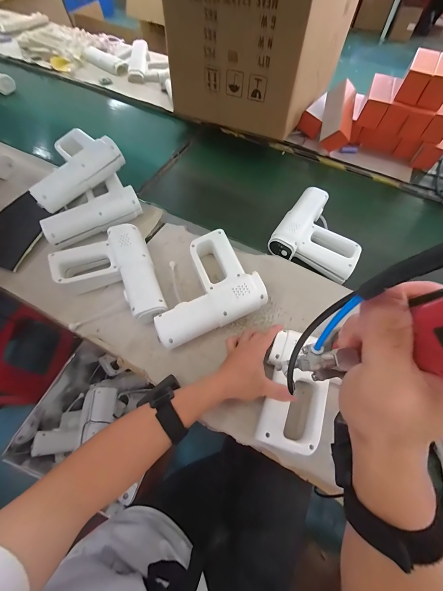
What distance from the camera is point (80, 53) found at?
100.8 cm

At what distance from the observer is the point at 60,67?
3.305ft

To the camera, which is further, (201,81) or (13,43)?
(13,43)

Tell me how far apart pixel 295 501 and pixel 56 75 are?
1.63 metres

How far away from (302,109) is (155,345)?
79.4 cm

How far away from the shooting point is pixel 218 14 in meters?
0.56

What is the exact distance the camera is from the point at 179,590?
0.39m

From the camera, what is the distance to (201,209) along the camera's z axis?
80.0cm

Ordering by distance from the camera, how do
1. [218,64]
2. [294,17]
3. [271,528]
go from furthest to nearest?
[218,64], [294,17], [271,528]

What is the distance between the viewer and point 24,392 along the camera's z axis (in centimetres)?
100.2

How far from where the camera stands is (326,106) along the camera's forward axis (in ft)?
2.40

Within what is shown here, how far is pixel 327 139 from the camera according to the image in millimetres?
709

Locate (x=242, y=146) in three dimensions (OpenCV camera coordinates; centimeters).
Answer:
(6.4, -45.1, 74.9)

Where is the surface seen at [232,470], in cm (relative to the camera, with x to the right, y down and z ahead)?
(2.3, 38.5, 54.3)

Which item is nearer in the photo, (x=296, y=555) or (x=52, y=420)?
(x=296, y=555)

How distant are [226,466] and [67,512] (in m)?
0.37

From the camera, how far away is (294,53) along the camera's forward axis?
0.56 meters

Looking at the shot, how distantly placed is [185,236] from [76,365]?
2.059ft

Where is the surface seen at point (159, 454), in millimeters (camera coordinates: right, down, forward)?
(-84, 213, 332)

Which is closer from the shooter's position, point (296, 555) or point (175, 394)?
point (175, 394)

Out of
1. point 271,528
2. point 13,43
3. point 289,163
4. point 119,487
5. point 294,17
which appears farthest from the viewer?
point 13,43

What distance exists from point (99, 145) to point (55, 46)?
3.236ft

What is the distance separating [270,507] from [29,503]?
39.0cm
